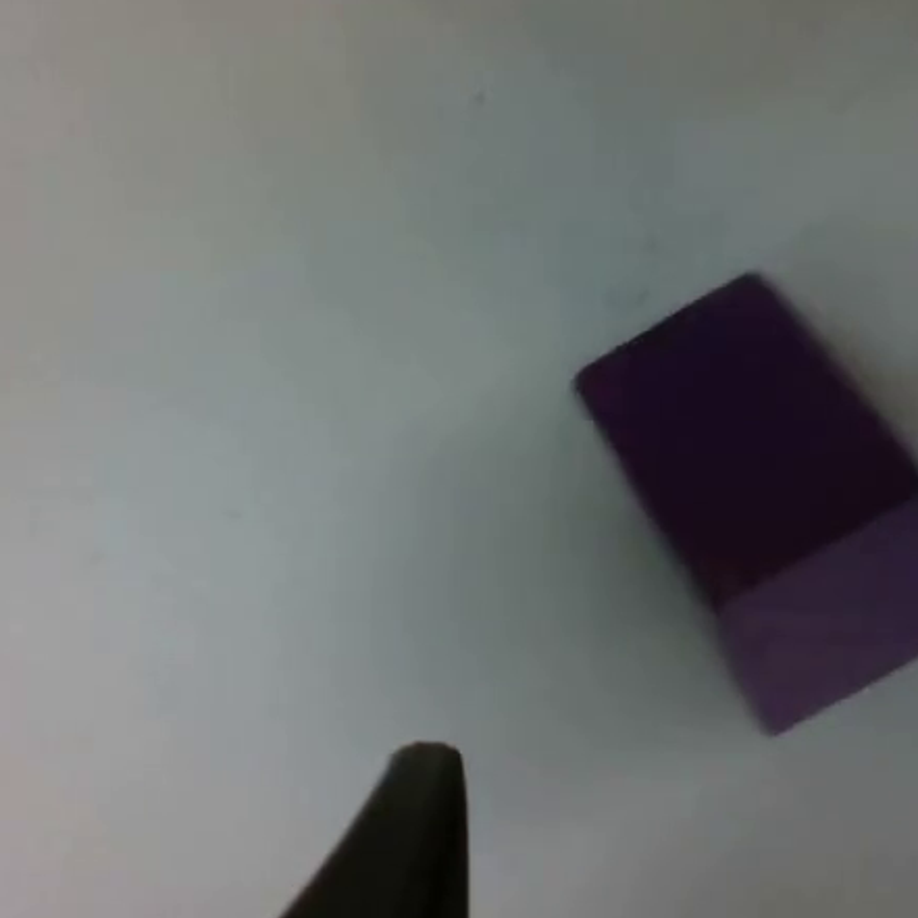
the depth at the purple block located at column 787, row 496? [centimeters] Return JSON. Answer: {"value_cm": 15.8}
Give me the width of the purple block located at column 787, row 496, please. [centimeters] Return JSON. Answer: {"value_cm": 3.0}
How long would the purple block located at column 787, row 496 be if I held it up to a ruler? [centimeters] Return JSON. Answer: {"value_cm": 6.0}
